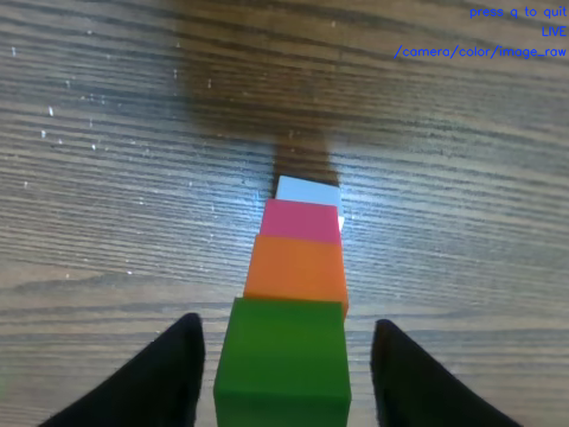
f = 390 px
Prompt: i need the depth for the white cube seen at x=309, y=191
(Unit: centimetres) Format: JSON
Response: {"value_cm": 16.1}

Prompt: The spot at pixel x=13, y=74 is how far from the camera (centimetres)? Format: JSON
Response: {"value_cm": 14.7}

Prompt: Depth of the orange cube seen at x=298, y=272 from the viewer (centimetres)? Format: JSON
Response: {"value_cm": 10.1}

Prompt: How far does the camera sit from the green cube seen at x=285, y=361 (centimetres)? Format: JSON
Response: {"value_cm": 7.7}

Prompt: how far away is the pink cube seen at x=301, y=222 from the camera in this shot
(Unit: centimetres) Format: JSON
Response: {"value_cm": 12.2}

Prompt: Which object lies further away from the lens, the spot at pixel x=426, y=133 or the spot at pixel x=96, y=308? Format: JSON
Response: {"value": "spot at pixel x=96, y=308"}

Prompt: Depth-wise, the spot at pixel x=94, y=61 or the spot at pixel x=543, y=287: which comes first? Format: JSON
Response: {"value": "spot at pixel x=94, y=61"}

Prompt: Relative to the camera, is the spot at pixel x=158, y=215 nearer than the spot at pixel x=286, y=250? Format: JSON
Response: {"value": false}

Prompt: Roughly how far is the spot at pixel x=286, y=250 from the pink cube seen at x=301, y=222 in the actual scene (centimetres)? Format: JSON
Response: {"value_cm": 1.6}

